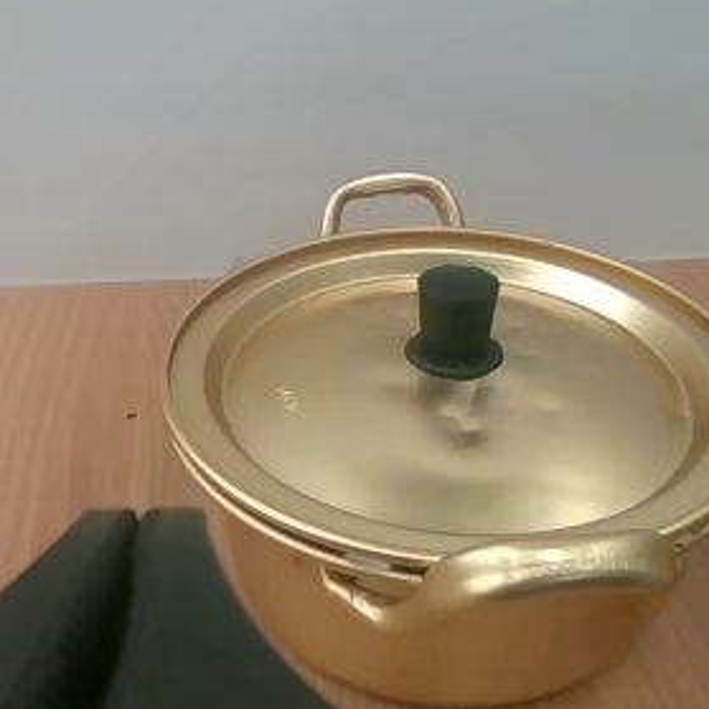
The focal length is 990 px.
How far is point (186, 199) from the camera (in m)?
0.482
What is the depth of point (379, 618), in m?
0.235
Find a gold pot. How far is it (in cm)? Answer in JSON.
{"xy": [466, 438], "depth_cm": 26.0}
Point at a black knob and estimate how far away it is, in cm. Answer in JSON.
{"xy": [456, 349], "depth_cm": 27.9}
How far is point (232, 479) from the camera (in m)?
0.253
